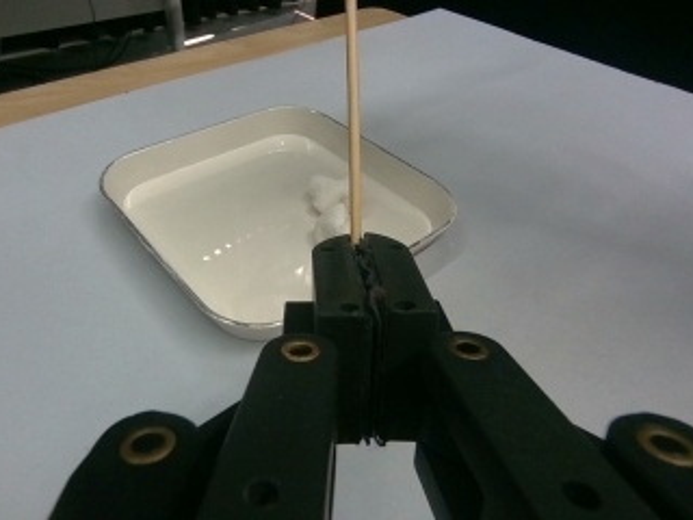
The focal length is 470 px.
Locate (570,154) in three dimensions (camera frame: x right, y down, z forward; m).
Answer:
(0.159, -0.075, 0.347)

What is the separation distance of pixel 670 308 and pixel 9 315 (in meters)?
0.31

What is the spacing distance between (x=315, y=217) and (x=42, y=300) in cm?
14.1

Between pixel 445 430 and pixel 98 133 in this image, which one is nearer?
pixel 445 430

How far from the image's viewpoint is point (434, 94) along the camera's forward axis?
40.1cm

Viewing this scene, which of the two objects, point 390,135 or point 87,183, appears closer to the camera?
point 87,183

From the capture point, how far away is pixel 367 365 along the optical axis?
0.08 meters

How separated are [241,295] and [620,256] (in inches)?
8.17

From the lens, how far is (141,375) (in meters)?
0.18

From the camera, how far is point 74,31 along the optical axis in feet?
6.12

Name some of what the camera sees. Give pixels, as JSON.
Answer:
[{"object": "wooden skewer", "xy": [351, 107]}]

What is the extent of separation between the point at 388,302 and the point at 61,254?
8.24 inches

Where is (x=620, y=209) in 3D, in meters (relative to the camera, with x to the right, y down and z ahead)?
(0.169, -0.032, 0.304)

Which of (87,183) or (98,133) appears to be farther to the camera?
(98,133)

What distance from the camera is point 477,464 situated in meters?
0.06

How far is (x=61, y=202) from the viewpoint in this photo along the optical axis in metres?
0.25

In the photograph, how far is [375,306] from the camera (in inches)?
3.26

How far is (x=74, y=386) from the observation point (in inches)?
6.92
